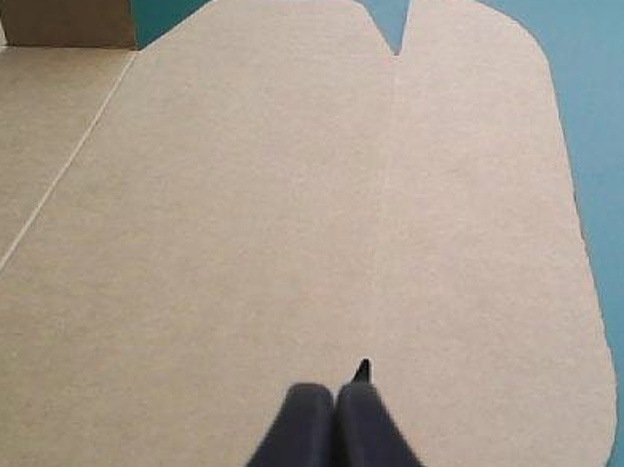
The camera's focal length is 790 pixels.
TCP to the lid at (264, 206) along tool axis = 28.4 centimetres
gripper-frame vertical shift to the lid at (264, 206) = down 5.9 centimetres
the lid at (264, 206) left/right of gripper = left
